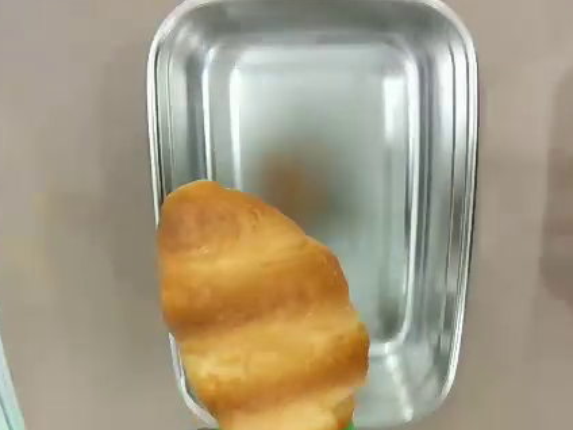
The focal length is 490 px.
Q: Camera distance of the croissant @ (260, 326)?
[A] 6 cm
[B] 10 cm
A: B
Q: Tell me how far into the scene pixel (441, 248) sits, measured from the camera.
[A] 22 cm
[B] 13 cm
A: A
Q: Is the camera closer to pixel (50, 0) than to pixel (312, 411)?
[A] Yes
[B] No
A: B
Q: Distance from camera to pixel (284, 122): does it exceed 40 cm?
[A] No
[B] Yes
A: A
Q: Find the distance between pixel (141, 46) and the camera.
[A] 90 cm
[B] 46 cm
[C] 179 cm
[D] 23 cm
A: D
Q: whether pixel (329, 429) is farther from the viewer than pixel (506, 164)
[A] No
[B] Yes
A: A
Q: Let me check the distance from pixel (329, 429) to the croissant @ (260, 326). (Unit: cm) Roughly is fine.
A: 3 cm
